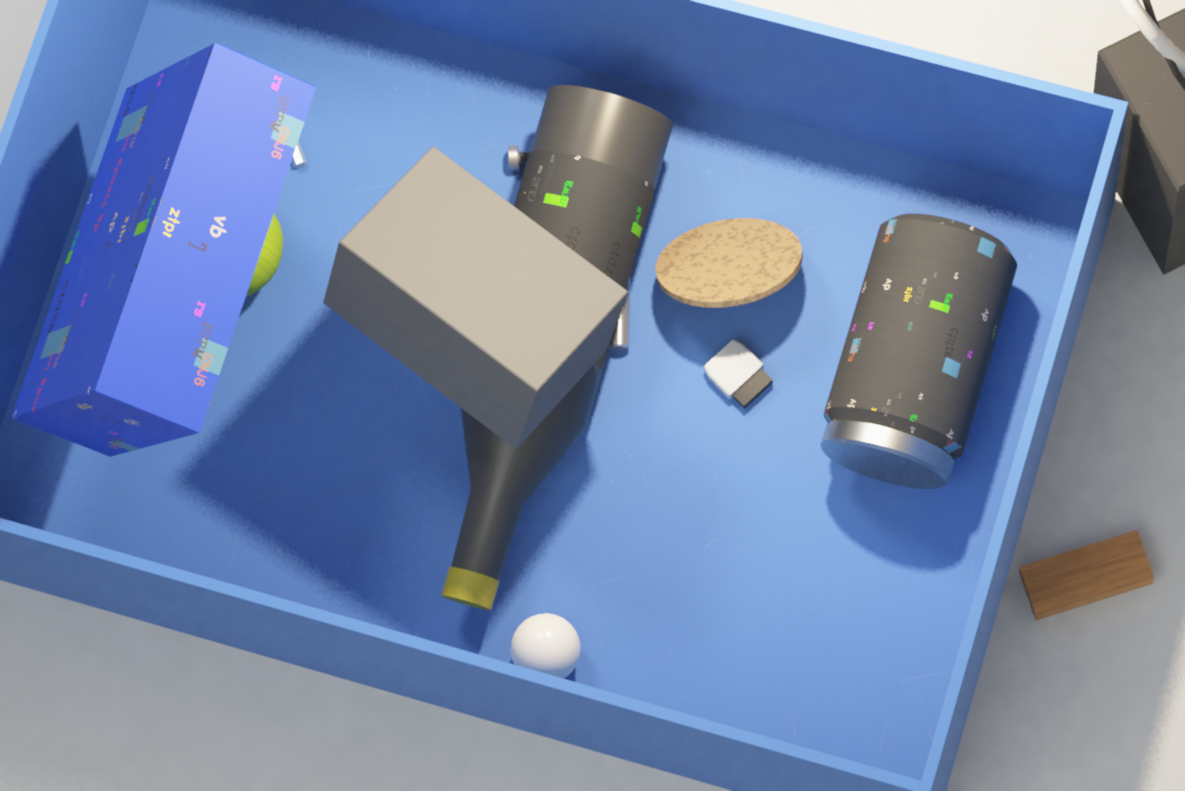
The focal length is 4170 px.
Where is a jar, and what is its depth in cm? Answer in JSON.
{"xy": [917, 350], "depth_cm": 234.7}
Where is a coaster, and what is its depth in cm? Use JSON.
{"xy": [729, 262], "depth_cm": 242.2}
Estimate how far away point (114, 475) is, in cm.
245.1
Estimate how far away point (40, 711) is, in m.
2.42
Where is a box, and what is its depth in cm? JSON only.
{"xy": [474, 296], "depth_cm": 229.5}
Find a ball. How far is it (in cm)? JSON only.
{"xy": [546, 646], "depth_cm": 236.2}
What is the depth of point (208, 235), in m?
2.26
